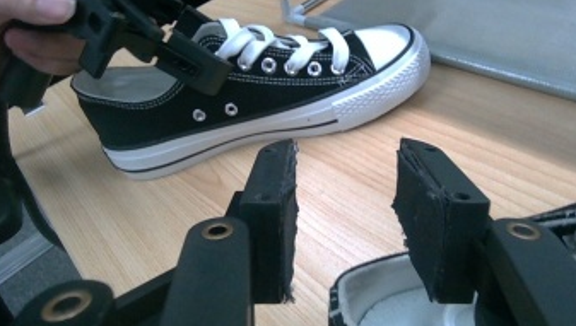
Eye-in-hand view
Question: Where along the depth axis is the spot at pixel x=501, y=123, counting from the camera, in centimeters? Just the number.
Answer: 23.9

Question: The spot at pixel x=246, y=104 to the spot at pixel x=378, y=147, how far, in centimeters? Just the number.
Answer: 9.5

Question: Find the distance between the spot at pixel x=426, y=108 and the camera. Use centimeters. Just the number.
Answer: 26.6

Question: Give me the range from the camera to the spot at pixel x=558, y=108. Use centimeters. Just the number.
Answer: 23.5

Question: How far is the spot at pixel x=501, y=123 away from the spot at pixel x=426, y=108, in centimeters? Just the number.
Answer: 5.2

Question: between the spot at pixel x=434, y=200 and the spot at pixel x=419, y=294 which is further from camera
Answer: spot at pixel x=419, y=294

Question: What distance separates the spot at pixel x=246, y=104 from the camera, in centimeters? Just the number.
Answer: 25.6

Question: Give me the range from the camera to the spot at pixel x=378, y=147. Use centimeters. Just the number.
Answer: 25.2

